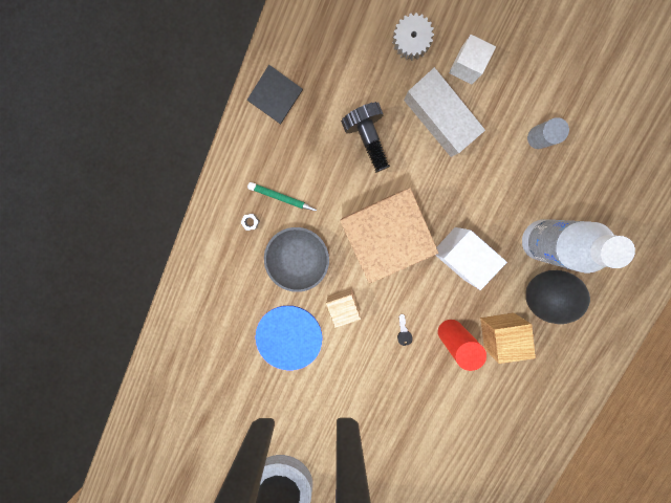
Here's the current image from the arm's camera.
Guess how far the box @ (389,235) is from the lens.
1) 35 cm
2) 146 cm
3) 72 cm
4) 17 cm

1)

Which way is the pen, left or right of the gripper jaws?
1) right
2) left

2)

Is the block @ (470,257) less than 20 cm from where the fingers end?
1) No
2) Yes

1)

Alignment to the nut, two components please: lateral and vertical.
1) right by 11 cm, up by 3 cm
2) left by 11 cm, down by 3 cm
3) left by 11 cm, up by 3 cm
4) right by 11 cm, down by 3 cm

3)

Can you tell me how I should move the hand, sideways, vertically and forward or back, to get to the bolt?
1) left by 4 cm, up by 13 cm, forward by 31 cm
2) left by 4 cm, down by 13 cm, forward by 31 cm
3) right by 4 cm, down by 13 cm, forward by 31 cm
4) right by 4 cm, up by 13 cm, forward by 31 cm

4)

